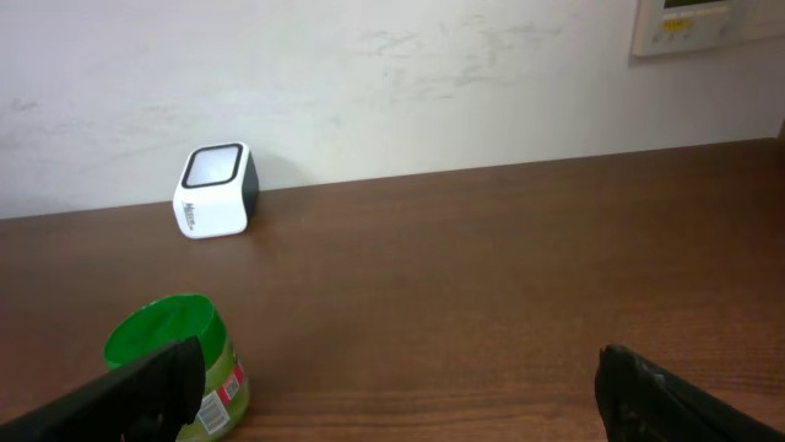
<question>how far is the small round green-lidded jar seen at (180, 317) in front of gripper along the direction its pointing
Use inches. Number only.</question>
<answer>5.3</answer>
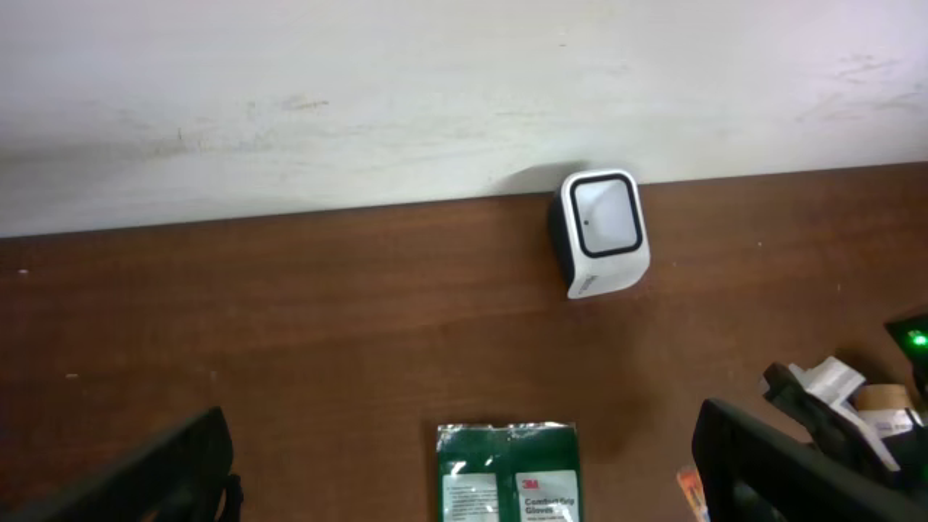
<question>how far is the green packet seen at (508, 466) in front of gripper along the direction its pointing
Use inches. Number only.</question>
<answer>9.9</answer>
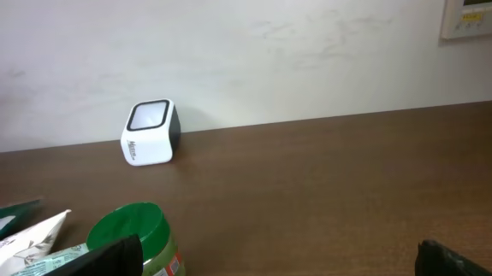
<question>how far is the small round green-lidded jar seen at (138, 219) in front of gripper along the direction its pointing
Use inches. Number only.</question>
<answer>5.2</answer>
